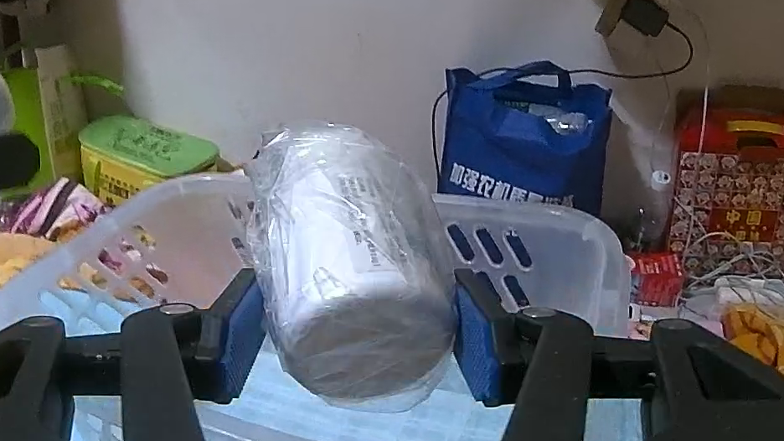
which is tinier in reality, the plastic-wrapped white cylinder near (352, 255) or the red box near (750, 171)?
=> plastic-wrapped white cylinder
quick one: does the blue bag near (523, 137) move right or left to get to the red box near (750, 171)?
=> right
Does the blue bag near (523, 137) have to move farther from or closer to the camera to get to the plastic-wrapped white cylinder near (352, 255)?
=> closer
Depth check: is the blue bag near (523, 137) closer to or farther from the camera than the white plastic basket near (540, 238) is? Answer closer or farther.
=> farther
Someone wants to drag the white plastic basket near (540, 238) to the plastic-wrapped white cylinder near (352, 255). Do they drag it right or left in the picture?
=> left
From the camera's point of view, does the red box near (750, 171) need to move closer or farther to get to the white plastic basket near (540, 238)?
=> closer
On the screen, which way vertically is the white plastic basket near (540, 238) from the blue bag near (523, 137)? Up or down?
=> down
